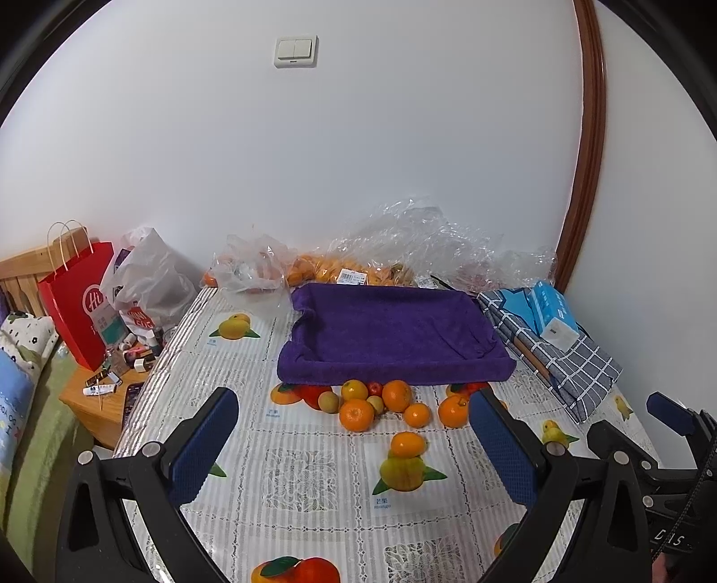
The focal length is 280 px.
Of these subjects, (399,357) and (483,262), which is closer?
(399,357)

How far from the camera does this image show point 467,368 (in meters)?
0.38

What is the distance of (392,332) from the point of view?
0.47 meters

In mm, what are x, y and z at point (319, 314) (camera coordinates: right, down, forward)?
(-61, 5, 490)

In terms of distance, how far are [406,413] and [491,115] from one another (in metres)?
0.67

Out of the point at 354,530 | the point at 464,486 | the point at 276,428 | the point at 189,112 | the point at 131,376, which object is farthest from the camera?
the point at 131,376

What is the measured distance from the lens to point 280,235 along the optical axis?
62.2cm

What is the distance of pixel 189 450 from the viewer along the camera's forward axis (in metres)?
0.07

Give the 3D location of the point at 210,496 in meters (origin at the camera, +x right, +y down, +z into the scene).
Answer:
(-0.152, 0.195, 0.213)

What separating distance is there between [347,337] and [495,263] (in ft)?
1.48

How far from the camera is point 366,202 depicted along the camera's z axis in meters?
0.59

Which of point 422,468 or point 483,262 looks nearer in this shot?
point 422,468

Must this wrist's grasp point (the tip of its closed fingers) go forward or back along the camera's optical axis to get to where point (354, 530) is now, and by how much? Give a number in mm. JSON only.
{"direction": "forward", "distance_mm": 78}

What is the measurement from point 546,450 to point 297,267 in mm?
573

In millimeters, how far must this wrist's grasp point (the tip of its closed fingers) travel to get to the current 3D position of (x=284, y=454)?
208

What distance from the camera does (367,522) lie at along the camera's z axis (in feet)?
0.71

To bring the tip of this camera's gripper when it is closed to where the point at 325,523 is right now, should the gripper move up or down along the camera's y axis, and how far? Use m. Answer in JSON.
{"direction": "down", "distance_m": 0.176}

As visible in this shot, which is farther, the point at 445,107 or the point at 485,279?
the point at 485,279

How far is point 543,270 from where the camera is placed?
2.222ft

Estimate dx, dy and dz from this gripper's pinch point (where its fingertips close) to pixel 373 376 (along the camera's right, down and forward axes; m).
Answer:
(0.026, 0.053, 0.233)

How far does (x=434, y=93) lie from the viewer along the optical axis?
449 mm

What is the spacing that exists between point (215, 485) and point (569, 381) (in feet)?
1.71

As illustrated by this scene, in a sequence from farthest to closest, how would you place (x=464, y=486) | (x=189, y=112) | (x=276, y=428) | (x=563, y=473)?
(x=189, y=112), (x=276, y=428), (x=464, y=486), (x=563, y=473)

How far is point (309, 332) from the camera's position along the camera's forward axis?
429mm

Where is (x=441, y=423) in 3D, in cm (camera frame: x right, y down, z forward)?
(11.6, 14.8, 33.0)

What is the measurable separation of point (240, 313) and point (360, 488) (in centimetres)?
36.1

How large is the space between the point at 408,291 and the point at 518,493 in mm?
493
